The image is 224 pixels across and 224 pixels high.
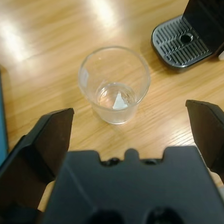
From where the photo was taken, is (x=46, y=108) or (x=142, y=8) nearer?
(x=46, y=108)

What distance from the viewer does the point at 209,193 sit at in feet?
0.13

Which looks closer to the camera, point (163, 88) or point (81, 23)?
point (163, 88)

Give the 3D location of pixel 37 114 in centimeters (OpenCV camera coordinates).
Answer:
(-10.9, 0.4, 23.1)

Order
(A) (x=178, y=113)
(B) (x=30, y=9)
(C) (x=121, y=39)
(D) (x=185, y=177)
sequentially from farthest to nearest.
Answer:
(B) (x=30, y=9), (C) (x=121, y=39), (A) (x=178, y=113), (D) (x=185, y=177)

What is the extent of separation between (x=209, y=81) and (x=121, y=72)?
14.6 cm

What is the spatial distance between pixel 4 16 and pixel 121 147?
31.4 cm

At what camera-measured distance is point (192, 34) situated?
226 millimetres

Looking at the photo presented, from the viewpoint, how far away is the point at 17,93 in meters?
0.24

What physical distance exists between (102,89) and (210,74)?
7.24 inches

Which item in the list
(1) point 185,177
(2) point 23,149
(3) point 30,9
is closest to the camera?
(1) point 185,177

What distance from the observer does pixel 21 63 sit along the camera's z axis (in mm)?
256

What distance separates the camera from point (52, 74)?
247mm

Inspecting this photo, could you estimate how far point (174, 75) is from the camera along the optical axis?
23.6 cm

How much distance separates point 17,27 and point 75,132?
21.6 cm

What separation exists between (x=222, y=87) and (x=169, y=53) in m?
0.11

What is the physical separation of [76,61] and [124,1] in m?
0.15

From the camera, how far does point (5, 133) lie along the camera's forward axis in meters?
0.22

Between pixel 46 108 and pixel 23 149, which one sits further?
pixel 46 108

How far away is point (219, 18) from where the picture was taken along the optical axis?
0.597 ft

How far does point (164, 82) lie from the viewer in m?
0.23

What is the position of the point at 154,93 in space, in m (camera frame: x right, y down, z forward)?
(0.067, -0.030, 0.230)

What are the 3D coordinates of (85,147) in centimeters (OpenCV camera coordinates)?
(-3.8, 5.1, 21.3)
